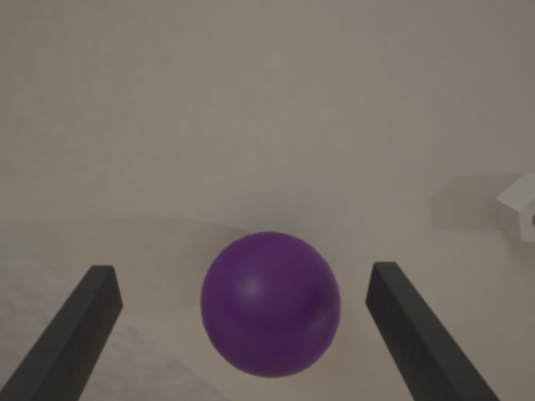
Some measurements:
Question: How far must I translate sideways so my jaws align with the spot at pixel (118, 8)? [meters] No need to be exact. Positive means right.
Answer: -0.04

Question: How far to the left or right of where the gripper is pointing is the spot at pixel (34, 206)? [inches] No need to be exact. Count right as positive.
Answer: -4

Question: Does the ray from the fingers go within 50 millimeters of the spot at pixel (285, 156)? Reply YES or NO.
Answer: YES

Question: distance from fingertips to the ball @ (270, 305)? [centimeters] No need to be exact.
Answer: 1

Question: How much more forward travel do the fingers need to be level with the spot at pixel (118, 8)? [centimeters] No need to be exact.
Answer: 5

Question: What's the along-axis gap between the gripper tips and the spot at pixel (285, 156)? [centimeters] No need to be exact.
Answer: 5

